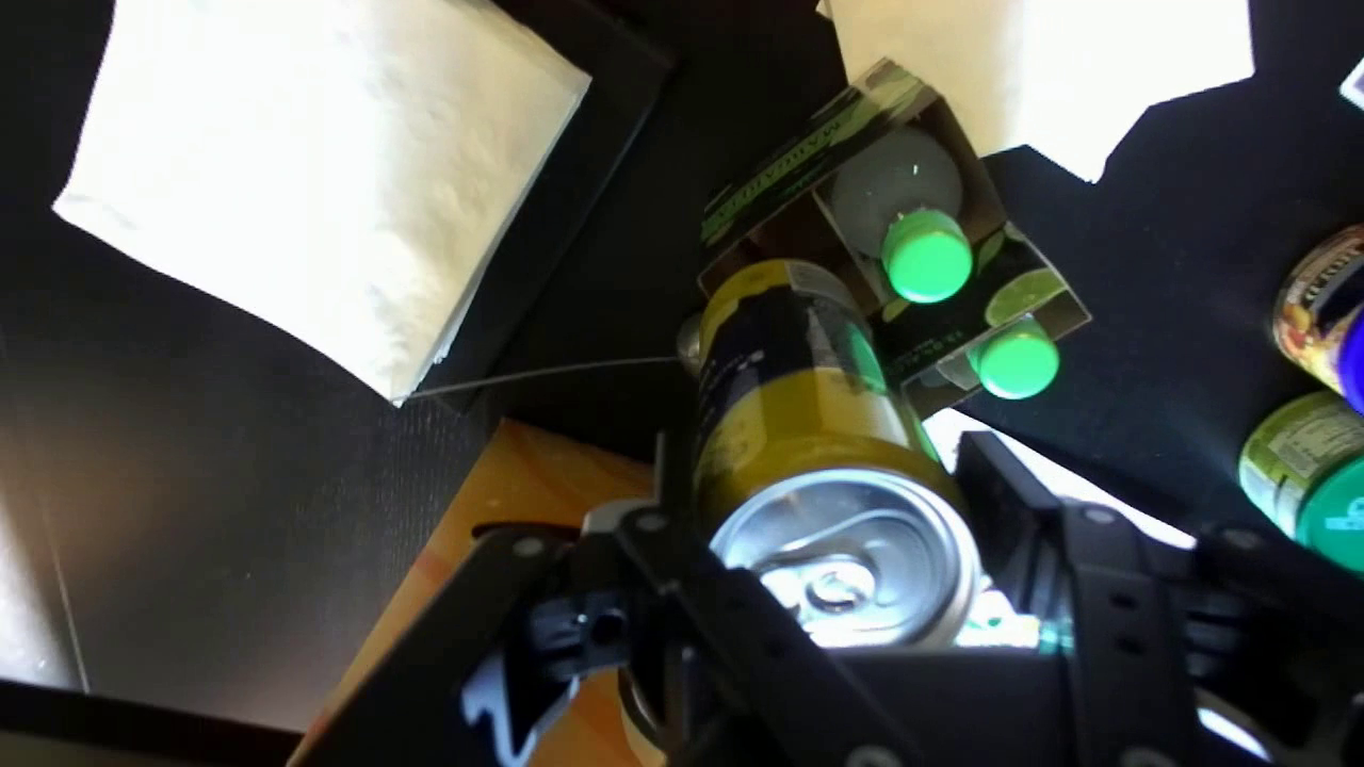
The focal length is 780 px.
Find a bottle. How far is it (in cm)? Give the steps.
Position in the image: (897, 184)
Edge pixels: (861, 253), (961, 186)
Span in pixels = sqrt((961 - 861)^2 + (253 - 186)^2) = 120 px
True span ≈ 4.0 cm
Distance = focal length * true span / span in pixels = 780 * 4.0 / 120 = 26.0 cm
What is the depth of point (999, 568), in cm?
14.4
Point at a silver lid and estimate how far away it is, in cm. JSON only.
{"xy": [855, 544], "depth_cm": 15.4}
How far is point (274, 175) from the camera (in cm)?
32.7
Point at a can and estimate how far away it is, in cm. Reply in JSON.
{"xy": [826, 491], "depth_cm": 15.0}
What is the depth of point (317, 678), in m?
0.611
